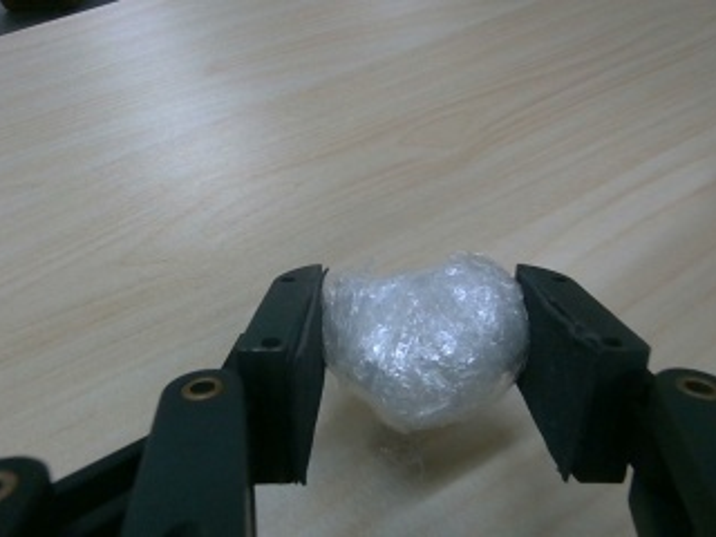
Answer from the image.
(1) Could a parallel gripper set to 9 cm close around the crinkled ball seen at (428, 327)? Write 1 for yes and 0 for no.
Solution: 1
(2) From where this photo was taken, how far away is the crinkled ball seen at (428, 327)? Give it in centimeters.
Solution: 8.3
